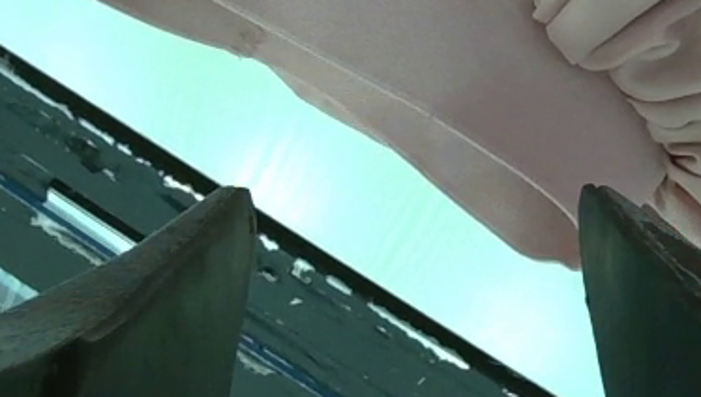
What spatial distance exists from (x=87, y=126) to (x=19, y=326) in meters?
0.284

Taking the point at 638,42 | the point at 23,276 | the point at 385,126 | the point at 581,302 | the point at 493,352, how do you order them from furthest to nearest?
the point at 23,276
the point at 493,352
the point at 581,302
the point at 385,126
the point at 638,42

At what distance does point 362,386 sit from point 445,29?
210 millimetres

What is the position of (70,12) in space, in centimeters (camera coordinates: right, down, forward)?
(-11.2, -7.6, 33.0)

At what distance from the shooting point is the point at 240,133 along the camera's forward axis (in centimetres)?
32.3

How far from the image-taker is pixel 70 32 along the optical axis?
1.100 feet

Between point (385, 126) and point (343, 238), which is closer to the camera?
point (385, 126)

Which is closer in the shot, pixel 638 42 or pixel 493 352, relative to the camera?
pixel 638 42

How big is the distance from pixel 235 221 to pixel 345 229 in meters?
0.189

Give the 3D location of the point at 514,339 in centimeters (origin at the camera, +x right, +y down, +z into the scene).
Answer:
(6.4, 5.4, 31.6)

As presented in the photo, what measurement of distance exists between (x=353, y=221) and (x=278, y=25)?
12.7 cm

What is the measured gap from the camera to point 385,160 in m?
0.300

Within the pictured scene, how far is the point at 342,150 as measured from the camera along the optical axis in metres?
0.306

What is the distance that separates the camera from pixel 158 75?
12.88 inches

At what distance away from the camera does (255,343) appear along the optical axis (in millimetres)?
381

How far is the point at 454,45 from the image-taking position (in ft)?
0.640

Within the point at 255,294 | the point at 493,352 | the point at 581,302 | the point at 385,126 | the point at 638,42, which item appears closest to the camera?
the point at 638,42

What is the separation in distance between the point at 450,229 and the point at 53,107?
18.3 centimetres

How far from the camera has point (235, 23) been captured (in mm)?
245

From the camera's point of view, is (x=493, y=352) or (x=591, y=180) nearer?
(x=591, y=180)

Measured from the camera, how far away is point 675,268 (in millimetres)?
99

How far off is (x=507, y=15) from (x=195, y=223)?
108 millimetres

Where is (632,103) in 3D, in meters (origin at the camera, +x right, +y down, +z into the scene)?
(0.072, -0.024, 0.200)
